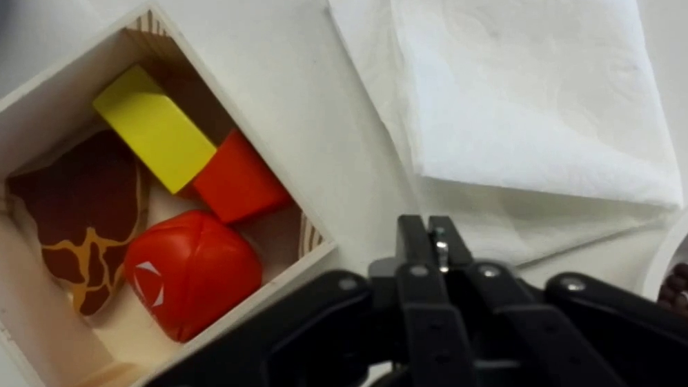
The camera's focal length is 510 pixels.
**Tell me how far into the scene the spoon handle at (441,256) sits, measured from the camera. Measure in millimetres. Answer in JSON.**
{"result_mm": 144}

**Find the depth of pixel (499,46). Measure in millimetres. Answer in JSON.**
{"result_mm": 265}

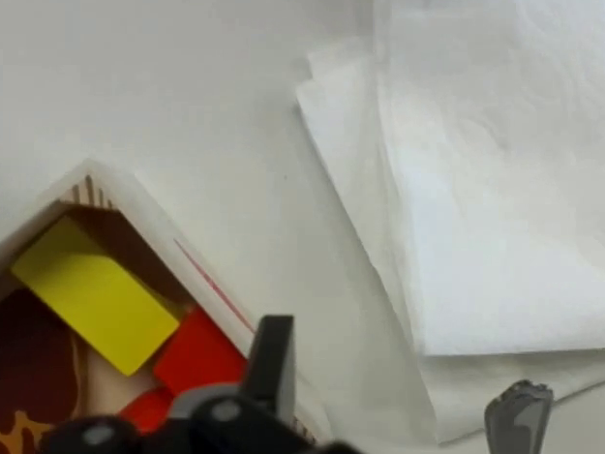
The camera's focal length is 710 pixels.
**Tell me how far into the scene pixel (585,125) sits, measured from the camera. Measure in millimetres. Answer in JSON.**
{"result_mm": 302}

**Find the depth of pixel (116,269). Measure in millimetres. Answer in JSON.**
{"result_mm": 275}

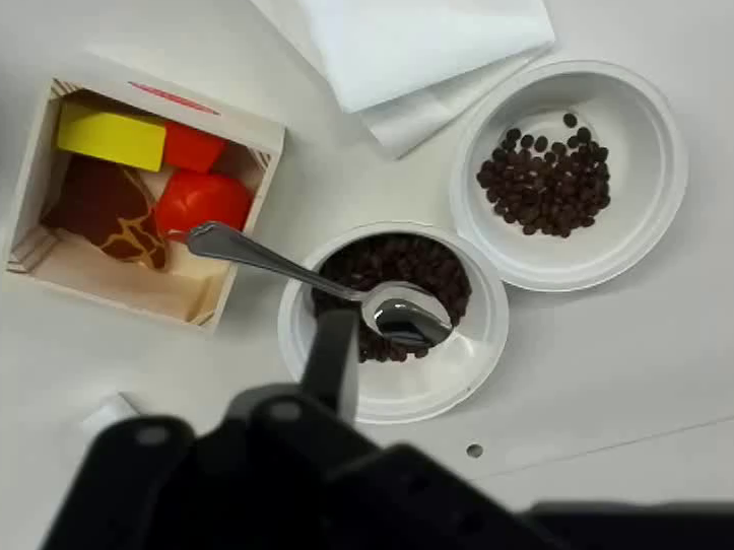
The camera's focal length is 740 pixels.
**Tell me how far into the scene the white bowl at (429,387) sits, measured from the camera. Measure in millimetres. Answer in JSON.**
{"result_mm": 555}

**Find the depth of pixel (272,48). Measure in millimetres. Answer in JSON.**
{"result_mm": 468}

